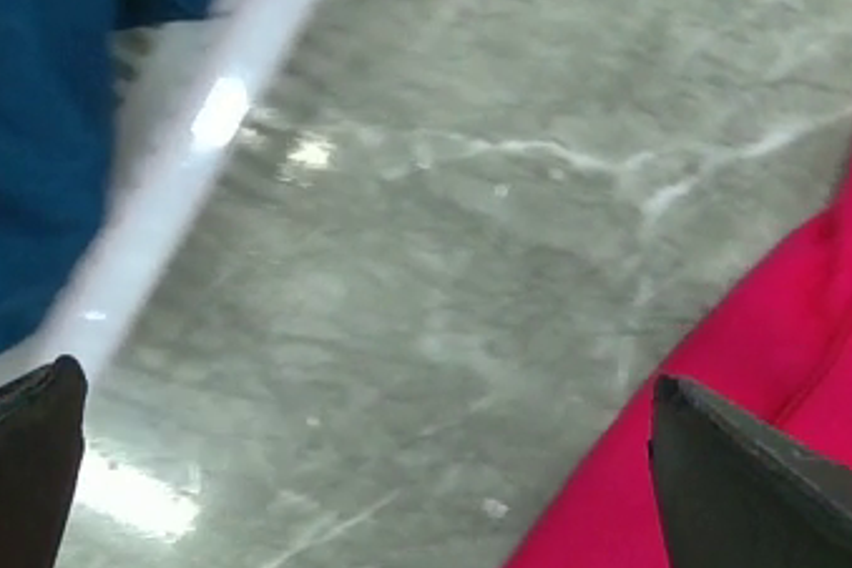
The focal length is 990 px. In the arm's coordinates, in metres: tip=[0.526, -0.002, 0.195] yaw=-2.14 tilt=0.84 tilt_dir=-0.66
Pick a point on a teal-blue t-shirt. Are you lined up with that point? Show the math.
Teal-blue t-shirt: at (6, 94)
Where the gripper would land if lowered vertically: (334, 303)
Gap right in the picture ≈ -0.086 m
Gap up in the picture ≈ 0.058 m
Picture right, in the arm's axes = (cos(yaw), sin(yaw)) = (cos(-2.14), sin(-2.14)) = (-0.539, -0.842)
Picture up, in the arm's axes = (-sin(yaw), cos(yaw)) = (0.842, -0.539)
Move = gap right · picture right + gap up · picture up = -0.086 · (-0.539, -0.842) + 0.058 · (0.842, -0.539) = (0.095, 0.041) m
New position = tip + move = (0.526, -0.002) + (0.095, 0.041) = (0.621, 0.039) m
Length of the move = √(0.095² + 0.041²) = 0.103 m
Lined up (within 0.02 m)? 0.103 ≥ 0.02, so no
